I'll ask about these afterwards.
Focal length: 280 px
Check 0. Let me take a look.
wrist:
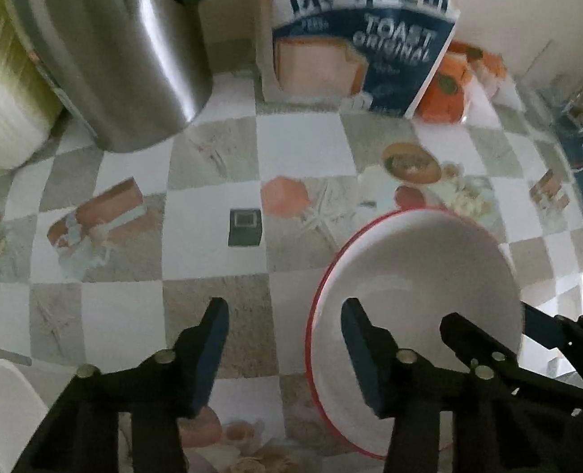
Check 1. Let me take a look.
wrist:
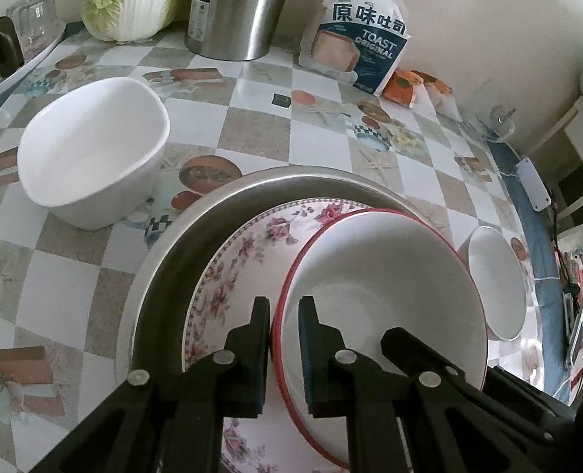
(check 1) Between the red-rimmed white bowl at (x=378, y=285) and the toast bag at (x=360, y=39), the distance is 31.0 centimetres.
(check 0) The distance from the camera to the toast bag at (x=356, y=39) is 13.4 centimetres.
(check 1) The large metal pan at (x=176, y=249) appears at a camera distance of 12.2 centimetres.
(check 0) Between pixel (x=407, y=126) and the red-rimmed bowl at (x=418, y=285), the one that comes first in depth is the red-rimmed bowl at (x=418, y=285).
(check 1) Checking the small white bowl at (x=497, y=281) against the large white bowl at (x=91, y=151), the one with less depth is the large white bowl.
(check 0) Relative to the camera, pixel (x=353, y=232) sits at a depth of 17.4 centimetres.
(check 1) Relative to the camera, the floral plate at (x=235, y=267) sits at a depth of 14.0 centimetres.
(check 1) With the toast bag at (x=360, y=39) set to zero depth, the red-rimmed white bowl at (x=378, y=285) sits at -12.2 centimetres.
